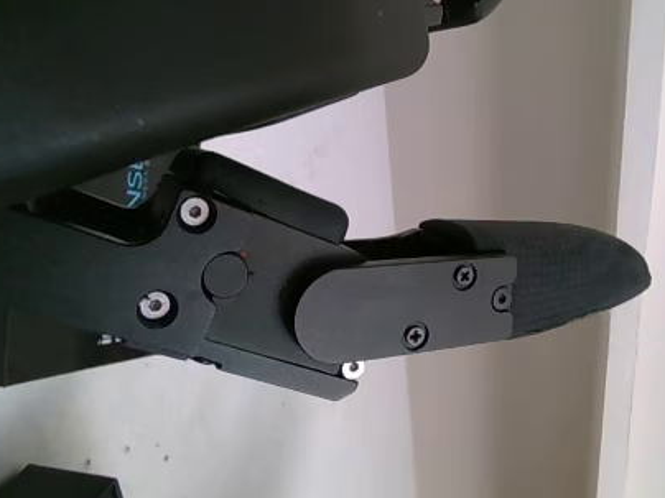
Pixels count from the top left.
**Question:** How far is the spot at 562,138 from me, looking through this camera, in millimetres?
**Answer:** 548

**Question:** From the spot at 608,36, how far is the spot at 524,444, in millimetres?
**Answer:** 434

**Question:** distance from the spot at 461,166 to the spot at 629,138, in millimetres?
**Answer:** 147

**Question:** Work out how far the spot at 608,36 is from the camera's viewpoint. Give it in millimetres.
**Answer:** 502

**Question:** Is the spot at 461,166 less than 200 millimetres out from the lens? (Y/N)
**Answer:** N

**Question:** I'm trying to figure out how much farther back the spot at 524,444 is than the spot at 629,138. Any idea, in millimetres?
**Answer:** 204

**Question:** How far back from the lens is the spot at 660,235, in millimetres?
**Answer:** 545

